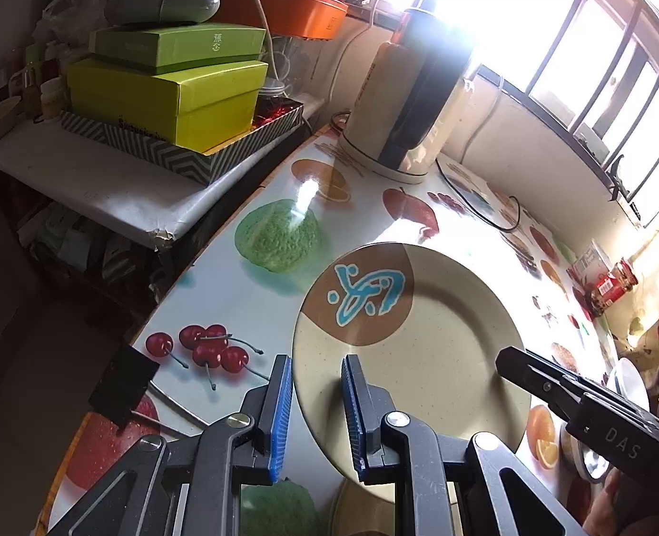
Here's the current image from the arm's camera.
Measured in 3D, the distance from the black clip at (122, 389) to the beige plate at (416, 347) is 17.4 cm.
In camera coordinates, the black clip at (122, 389) has a depth of 13.3 cm.
Looking at the surface at (502, 106) and the surface at (380, 370), what sits nearer the lens is the surface at (380, 370).
The direct distance between the surface at (425, 191) and the surface at (380, 370) works out to 33.1 cm.
From the lens, the surface at (467, 472) is about 5.9 cm away.
The camera sees the beige plate at (416, 347) at a depth of 14.6 cm.
